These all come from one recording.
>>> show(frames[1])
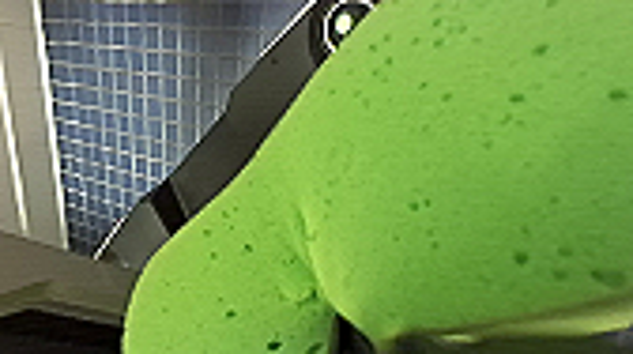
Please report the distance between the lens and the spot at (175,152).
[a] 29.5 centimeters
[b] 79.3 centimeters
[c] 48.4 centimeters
b

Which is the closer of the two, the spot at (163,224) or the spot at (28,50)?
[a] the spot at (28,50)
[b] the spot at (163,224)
b

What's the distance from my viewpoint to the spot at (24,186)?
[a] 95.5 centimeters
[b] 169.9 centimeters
a

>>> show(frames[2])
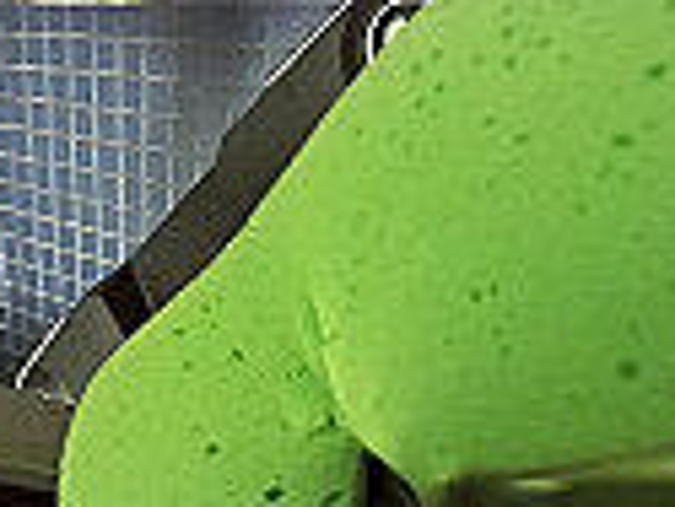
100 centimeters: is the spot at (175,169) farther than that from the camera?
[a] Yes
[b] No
b

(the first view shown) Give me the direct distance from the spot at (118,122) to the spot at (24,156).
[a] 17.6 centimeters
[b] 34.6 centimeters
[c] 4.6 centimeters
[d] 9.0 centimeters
b

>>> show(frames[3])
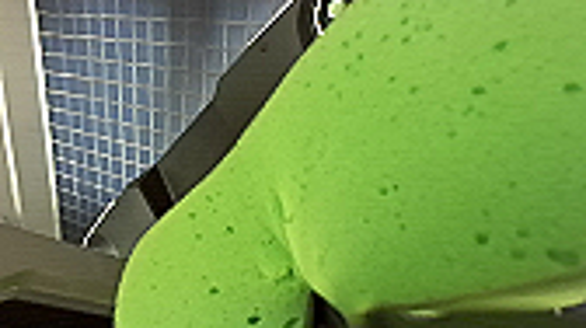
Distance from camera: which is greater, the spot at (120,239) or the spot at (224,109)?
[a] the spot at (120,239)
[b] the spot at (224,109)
a

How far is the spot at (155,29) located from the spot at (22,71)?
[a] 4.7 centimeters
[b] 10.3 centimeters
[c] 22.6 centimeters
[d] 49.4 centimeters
d

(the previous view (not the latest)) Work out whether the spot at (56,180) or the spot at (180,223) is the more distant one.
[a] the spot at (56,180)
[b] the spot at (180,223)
a

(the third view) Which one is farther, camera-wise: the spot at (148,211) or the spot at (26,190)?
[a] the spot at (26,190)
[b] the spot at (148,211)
a

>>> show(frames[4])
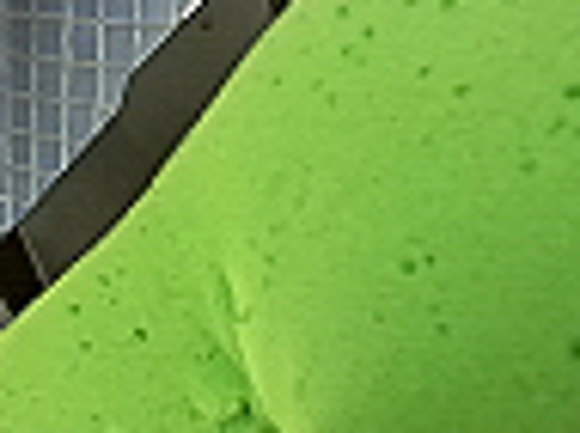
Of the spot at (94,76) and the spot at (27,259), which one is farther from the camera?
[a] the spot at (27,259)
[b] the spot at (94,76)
b

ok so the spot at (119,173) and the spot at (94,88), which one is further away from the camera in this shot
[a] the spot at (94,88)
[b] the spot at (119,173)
a

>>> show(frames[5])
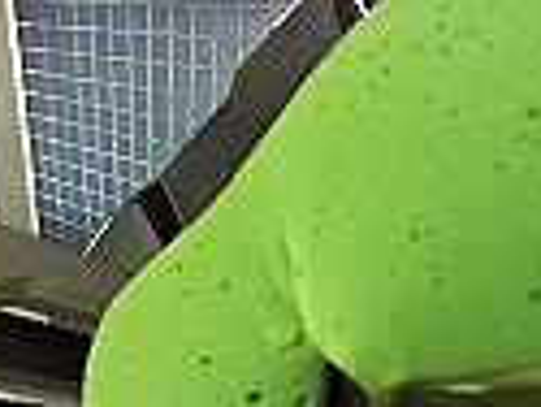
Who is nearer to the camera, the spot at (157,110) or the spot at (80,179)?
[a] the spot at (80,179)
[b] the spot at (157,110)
b

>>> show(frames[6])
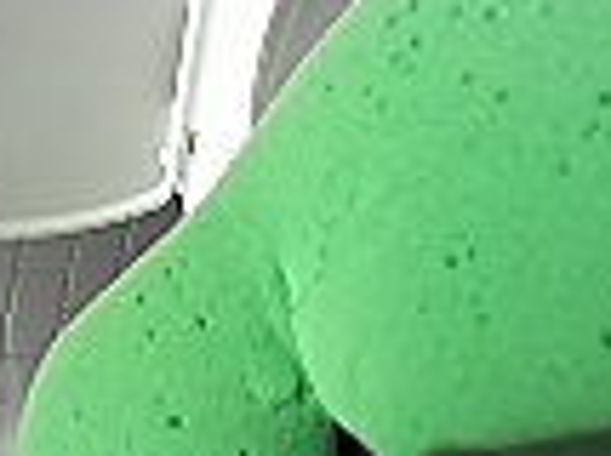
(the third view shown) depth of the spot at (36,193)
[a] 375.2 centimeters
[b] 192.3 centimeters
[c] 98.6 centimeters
c

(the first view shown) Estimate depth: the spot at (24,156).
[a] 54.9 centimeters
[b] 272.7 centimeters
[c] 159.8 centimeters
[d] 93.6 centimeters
d

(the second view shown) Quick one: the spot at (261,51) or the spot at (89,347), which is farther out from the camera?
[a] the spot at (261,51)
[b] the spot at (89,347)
a

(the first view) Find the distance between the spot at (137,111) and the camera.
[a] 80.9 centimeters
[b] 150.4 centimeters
a

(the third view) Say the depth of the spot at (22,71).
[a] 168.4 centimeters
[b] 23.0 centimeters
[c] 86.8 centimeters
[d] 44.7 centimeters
c

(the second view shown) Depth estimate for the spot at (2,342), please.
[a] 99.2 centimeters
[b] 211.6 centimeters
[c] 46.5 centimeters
a

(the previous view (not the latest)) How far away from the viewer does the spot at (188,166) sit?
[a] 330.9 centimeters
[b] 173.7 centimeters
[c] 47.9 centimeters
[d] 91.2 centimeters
c

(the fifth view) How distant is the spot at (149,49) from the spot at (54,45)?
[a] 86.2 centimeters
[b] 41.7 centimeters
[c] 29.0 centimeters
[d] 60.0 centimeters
c

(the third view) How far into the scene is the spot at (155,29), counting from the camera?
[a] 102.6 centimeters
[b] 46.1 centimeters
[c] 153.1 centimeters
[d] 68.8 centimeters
d

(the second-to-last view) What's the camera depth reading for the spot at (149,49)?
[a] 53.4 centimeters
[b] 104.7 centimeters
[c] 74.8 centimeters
c

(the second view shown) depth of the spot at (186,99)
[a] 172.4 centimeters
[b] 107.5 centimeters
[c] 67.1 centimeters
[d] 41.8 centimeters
c

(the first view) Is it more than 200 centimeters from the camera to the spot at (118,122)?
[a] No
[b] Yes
a

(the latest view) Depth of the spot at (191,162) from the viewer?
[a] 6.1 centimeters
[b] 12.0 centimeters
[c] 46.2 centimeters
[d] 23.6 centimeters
c

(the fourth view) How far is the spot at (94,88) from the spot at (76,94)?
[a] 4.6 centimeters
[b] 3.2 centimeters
b

